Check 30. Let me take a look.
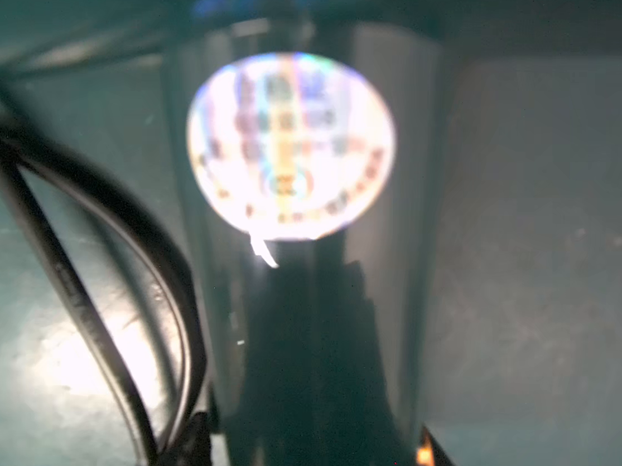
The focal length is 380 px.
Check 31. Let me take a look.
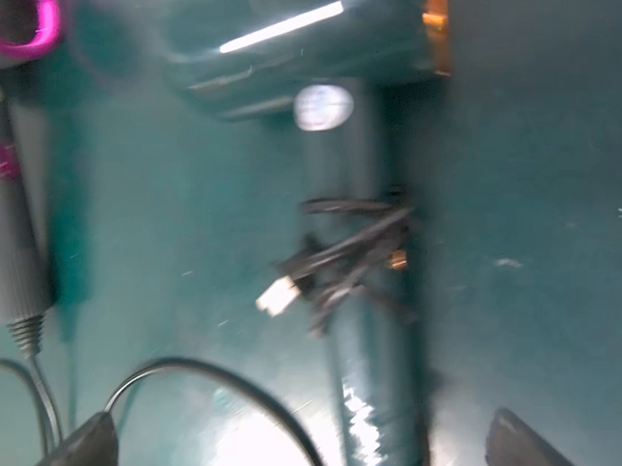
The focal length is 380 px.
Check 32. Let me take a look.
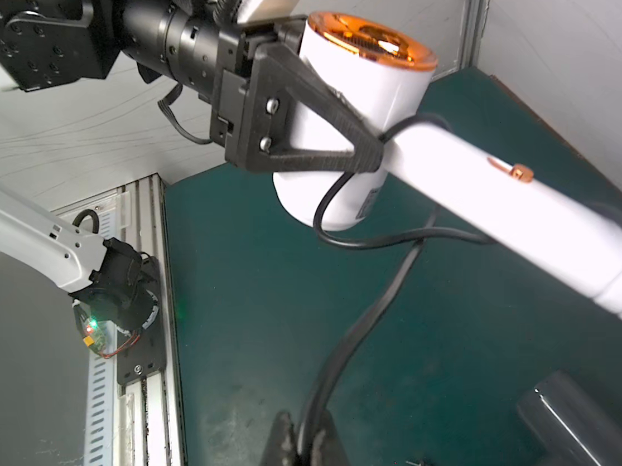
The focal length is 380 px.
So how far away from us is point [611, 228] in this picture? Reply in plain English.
Measured from the camera, point [611, 228] is 181 mm away.
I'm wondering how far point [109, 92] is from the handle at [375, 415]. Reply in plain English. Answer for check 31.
A straight line from the handle at [375, 415] to point [109, 92] would be 255 mm long.
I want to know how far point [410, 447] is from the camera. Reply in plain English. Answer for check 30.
Measured from the camera, point [410, 447] is 81 mm away.
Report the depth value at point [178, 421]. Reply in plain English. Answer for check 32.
Point [178, 421] sits 519 mm from the camera.
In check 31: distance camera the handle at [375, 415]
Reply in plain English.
The handle at [375, 415] sits 157 mm from the camera.
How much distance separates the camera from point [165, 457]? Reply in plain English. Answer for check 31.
Point [165, 457] lies at roughly 251 mm from the camera.
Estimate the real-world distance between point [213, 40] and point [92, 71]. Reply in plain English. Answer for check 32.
Measured in 3D, the distance from point [213, 40] to point [92, 71] is 94 mm.
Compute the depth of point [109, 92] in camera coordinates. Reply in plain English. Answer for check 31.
The z-distance from the camera to point [109, 92] is 258 mm.
